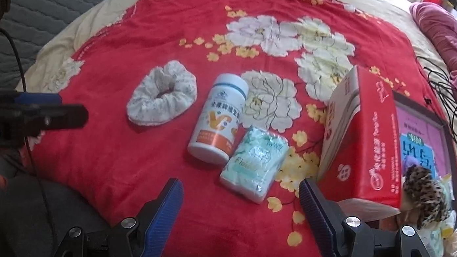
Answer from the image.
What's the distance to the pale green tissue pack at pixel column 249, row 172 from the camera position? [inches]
About 8.3 inches from the camera.

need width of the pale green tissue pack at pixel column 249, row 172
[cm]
5.1 centimeters, roughly.

